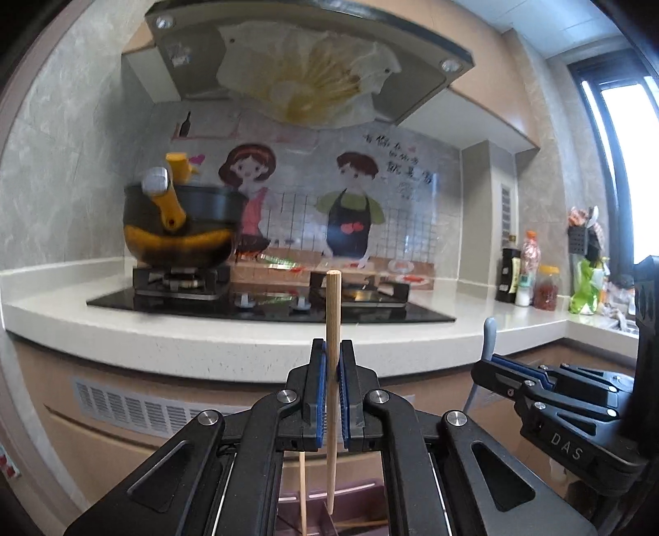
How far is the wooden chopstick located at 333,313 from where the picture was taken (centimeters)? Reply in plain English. In this image, the depth of the wooden chopstick located at 333,313 is roughly 10.8 cm.
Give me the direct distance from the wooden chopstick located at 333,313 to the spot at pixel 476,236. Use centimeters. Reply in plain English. As the crow flies, the wooden chopstick located at 333,313 to the spot at pixel 476,236 is 106.0 cm.
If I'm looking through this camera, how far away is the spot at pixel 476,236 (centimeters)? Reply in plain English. The distance from the camera to the spot at pixel 476,236 comes out to 94.3 cm.
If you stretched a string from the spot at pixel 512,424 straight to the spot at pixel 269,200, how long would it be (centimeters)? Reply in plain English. The spot at pixel 269,200 lies at a distance from the spot at pixel 512,424 of about 105.7 cm.
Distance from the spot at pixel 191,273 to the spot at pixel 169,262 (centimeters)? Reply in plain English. The distance separating the spot at pixel 169,262 and the spot at pixel 191,273 is roughly 9.2 cm.
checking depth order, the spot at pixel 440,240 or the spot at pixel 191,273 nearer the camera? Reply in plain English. Of the spot at pixel 191,273 and the spot at pixel 440,240, the one nearer the lens is the spot at pixel 191,273.
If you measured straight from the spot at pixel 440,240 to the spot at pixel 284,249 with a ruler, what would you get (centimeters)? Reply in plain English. Between the spot at pixel 440,240 and the spot at pixel 284,249, the distance is 65.5 cm.
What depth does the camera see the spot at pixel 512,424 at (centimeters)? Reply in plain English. The camera sees the spot at pixel 512,424 at a depth of 49.9 cm.
